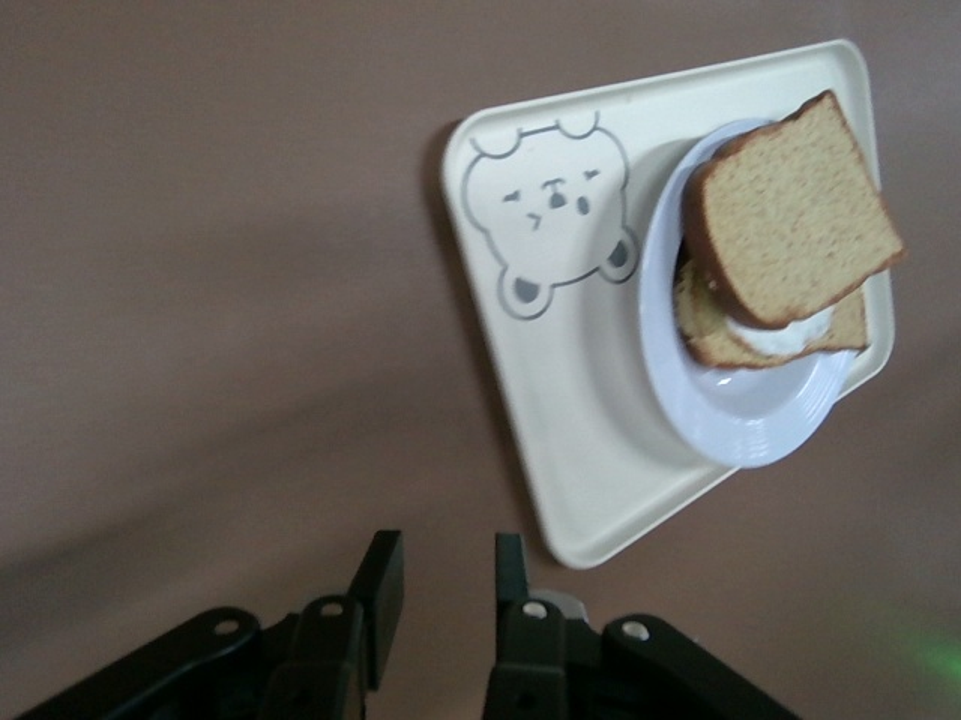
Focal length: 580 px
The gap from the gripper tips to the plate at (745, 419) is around 30.1 centimetres.
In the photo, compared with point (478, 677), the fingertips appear higher.
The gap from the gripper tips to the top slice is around 29.0 centimetres.
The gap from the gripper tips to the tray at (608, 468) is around 22.0 centimetres.
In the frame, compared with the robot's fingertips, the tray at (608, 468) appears higher.
